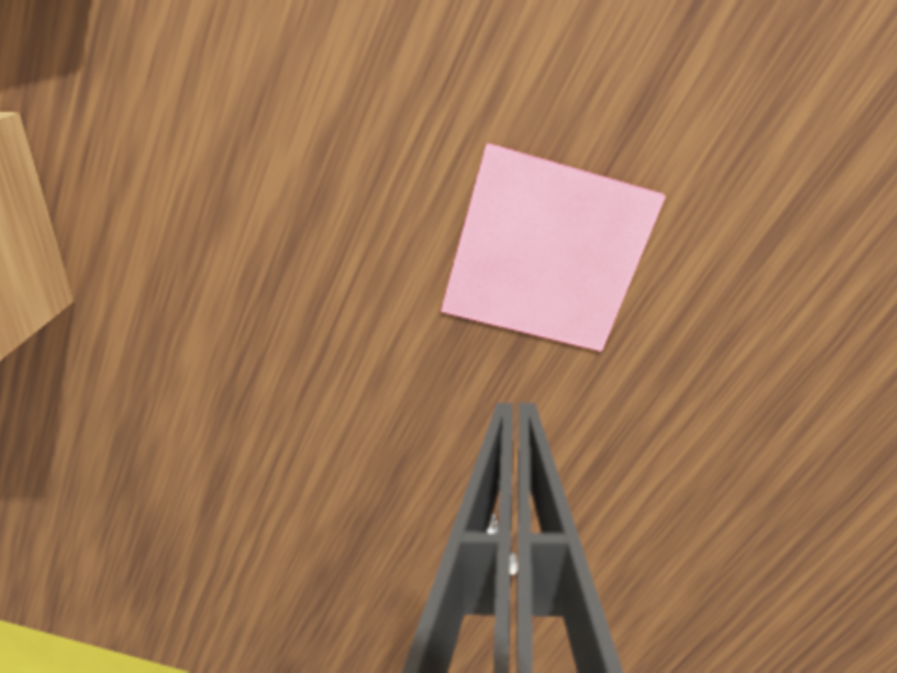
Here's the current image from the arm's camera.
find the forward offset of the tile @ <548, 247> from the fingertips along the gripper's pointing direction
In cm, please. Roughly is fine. Close to 12 cm.
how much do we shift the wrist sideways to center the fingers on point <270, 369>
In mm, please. Something like 92 mm left.
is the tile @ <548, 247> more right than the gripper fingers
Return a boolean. true
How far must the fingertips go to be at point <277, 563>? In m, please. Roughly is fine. Approximately 0.22 m.
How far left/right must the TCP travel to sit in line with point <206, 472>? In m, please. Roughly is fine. Around 0.13 m left.
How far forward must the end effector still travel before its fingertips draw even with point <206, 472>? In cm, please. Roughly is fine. Around 11 cm to go.
